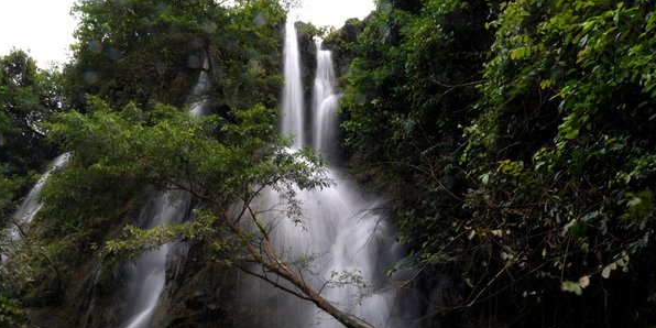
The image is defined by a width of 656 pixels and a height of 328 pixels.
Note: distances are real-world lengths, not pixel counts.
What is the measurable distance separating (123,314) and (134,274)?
114cm

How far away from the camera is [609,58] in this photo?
9.52 ft

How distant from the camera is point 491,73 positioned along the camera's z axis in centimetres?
498

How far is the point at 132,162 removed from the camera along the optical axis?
23.5 feet

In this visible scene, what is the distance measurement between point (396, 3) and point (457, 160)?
454cm

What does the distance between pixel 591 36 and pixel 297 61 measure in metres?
14.1

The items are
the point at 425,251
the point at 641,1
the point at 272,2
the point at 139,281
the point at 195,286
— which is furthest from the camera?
the point at 272,2

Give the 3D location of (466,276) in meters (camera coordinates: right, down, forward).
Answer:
(1.86, 1.52, 5.61)

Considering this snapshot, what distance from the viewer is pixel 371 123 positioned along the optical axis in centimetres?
822

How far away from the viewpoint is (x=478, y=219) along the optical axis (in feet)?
14.7

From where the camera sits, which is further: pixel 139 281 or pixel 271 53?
pixel 271 53

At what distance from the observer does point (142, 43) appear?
11761mm

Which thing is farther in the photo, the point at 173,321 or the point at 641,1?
the point at 173,321

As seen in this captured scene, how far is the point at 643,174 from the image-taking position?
2.74m

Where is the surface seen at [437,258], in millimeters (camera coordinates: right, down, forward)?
(1283, 1103, 4886)

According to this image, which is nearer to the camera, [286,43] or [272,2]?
[272,2]

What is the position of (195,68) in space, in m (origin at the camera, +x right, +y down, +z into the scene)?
(-4.10, -2.94, 12.91)

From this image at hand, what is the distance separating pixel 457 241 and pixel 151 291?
812 centimetres

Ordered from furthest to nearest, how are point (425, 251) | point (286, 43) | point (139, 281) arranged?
point (286, 43) > point (139, 281) > point (425, 251)

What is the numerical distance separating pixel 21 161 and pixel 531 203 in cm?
2310

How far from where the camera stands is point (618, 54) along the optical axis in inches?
114

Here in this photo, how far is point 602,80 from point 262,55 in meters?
11.0

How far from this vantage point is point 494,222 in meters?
4.68
